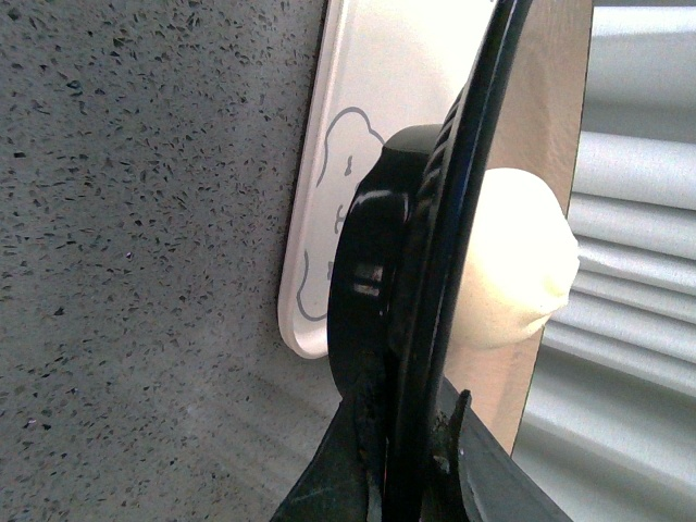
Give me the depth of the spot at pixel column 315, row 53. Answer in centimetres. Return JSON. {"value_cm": 18.7}
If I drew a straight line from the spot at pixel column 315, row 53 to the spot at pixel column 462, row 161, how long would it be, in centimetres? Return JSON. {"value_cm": 14.9}
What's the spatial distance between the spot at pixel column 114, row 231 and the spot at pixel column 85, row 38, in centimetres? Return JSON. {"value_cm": 5.3}
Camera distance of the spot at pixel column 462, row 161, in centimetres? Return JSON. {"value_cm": 6.3}
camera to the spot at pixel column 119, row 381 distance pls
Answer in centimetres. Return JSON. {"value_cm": 14.7}
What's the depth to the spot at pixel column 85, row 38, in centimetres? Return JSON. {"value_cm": 11.2}
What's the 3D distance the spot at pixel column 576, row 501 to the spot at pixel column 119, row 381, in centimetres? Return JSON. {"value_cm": 46.3}
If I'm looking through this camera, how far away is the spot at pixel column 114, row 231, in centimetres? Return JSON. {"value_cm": 13.2}
